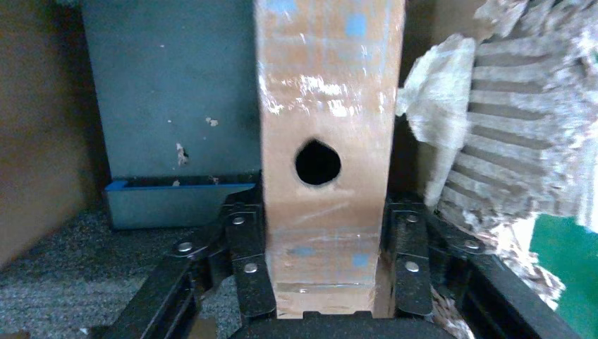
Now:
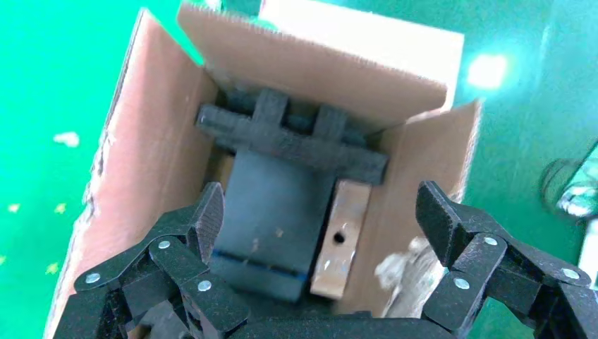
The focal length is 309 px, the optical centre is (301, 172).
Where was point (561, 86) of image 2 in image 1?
out of view
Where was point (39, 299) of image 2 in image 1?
out of view
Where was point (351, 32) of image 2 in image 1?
out of view
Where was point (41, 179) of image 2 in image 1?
out of view
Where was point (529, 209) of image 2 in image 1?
out of view
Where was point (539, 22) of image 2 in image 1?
out of view
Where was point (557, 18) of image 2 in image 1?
out of view
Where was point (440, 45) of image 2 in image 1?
out of view
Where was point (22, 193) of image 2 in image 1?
out of view
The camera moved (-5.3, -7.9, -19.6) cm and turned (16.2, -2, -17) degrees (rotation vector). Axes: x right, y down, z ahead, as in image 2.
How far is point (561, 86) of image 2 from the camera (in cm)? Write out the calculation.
Match in image 1: out of view, so can't triangulate
Depth ~ 47.9 cm
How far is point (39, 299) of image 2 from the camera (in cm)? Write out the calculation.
Match in image 1: out of view, so can't triangulate
Depth ~ 43.7 cm
